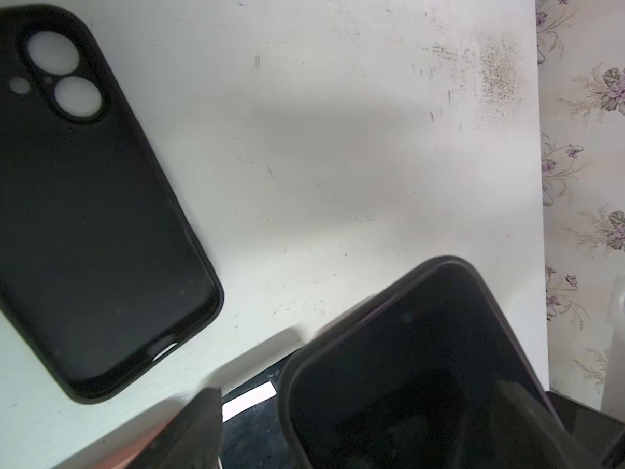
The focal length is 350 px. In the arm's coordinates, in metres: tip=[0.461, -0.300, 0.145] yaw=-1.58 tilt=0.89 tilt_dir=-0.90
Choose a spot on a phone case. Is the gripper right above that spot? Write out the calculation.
Phone case: pixel (41, 190)
Where the gripper would land: (197, 316)
Gap right in the picture ≈ -0.064 m
Gap up in the picture ≈ 0.060 m
Picture right, in the arm's axes = (cos(yaw), sin(yaw)) = (cos(-1.58), sin(-1.58)) = (-0.009, -1.000)
Picture up, in the arm's axes = (-sin(yaw), cos(yaw)) = (1.000, -0.009)
Move = gap right × picture right + gap up × picture up = -0.064 × (-0.009, -1.000) + 0.060 × (1.000, -0.009) = (0.061, 0.063) m
Target = tip + move = (0.461, -0.300) + (0.061, 0.063) = (0.522, -0.237) m
Distance to move = √(0.061² + 0.063²) = 0.088 m
Lined up (within 0.02 m)? 0.088 ≥ 0.02, so no
